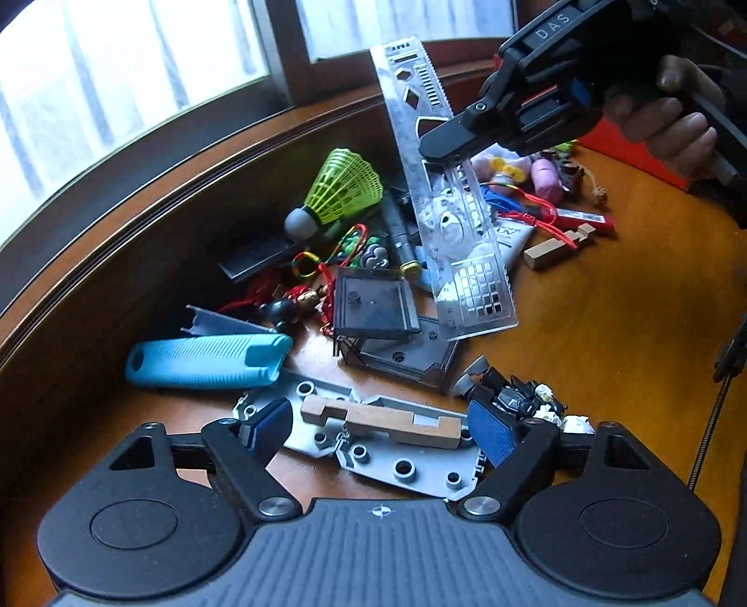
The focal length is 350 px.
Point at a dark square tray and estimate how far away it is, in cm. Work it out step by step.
Location: (373, 304)
Endpoints: (334, 303), (415, 305)
Apparent size = √((415 − 334)² + (305 − 303)²) = 81 px
Physical size ≈ 5.0 cm
Distance = focal length × physical size / apparent size = 350 × 5.0 / 81 = 21.6 cm
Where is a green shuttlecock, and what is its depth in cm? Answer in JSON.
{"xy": [341, 187], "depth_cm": 27.2}
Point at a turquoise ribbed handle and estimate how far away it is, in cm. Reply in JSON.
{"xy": [205, 362], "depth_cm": 19.6}
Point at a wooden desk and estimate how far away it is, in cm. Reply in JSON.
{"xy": [606, 336], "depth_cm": 18.9}
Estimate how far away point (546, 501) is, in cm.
5.7
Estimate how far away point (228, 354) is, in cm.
19.5
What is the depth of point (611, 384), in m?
0.167
